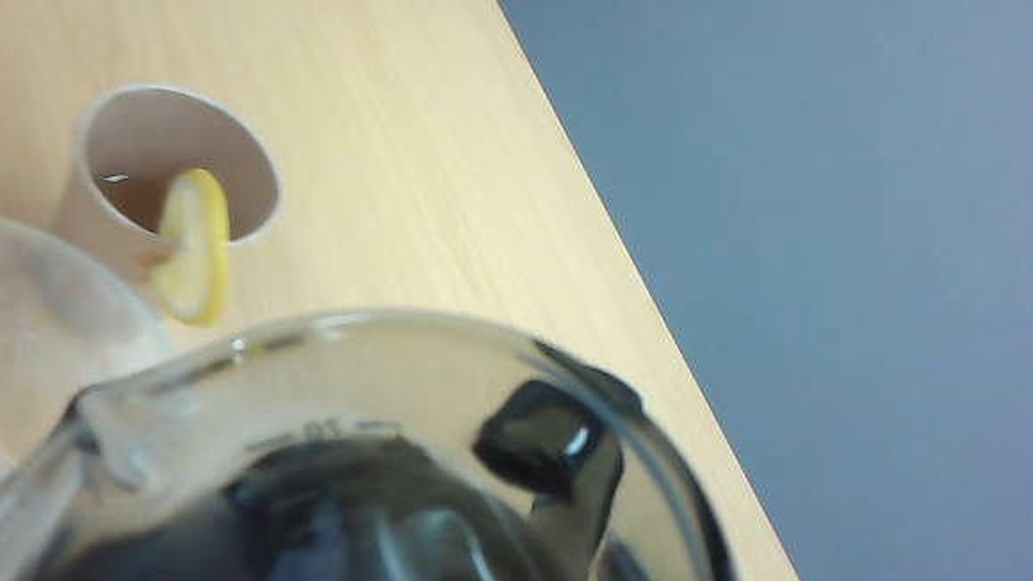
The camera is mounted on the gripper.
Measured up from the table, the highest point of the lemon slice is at 12.0 cm.
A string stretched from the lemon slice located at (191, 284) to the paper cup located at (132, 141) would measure 9.1 cm.
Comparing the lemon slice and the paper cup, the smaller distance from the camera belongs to the lemon slice.
